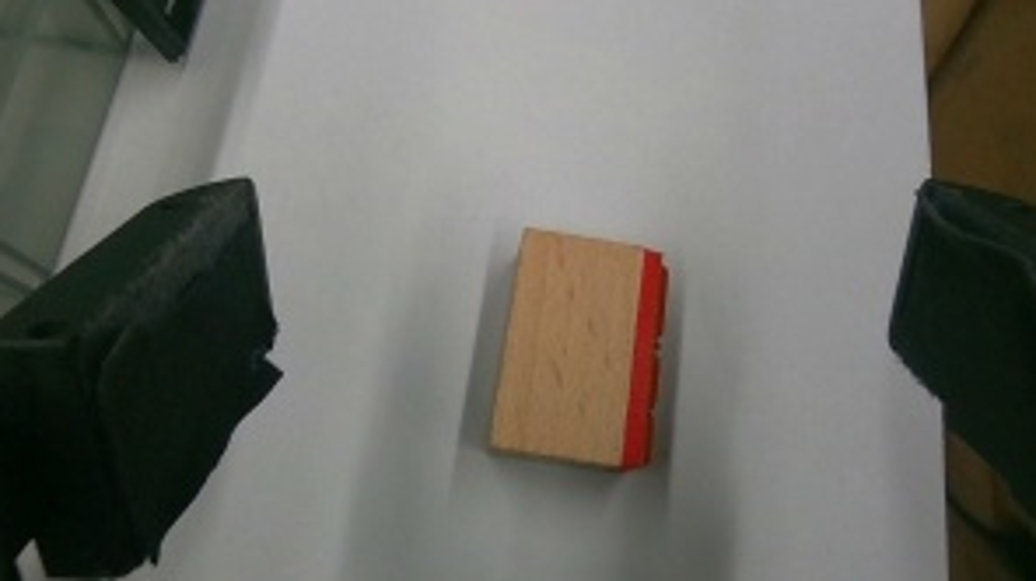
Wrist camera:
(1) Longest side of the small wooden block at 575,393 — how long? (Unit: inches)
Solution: At its longest, the small wooden block at 575,393 measures roughly 1.3 inches.
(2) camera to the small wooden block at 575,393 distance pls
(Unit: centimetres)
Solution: The z-distance from the camera to the small wooden block at 575,393 is 11.4 centimetres.
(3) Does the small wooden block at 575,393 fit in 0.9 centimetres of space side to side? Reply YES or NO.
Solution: NO
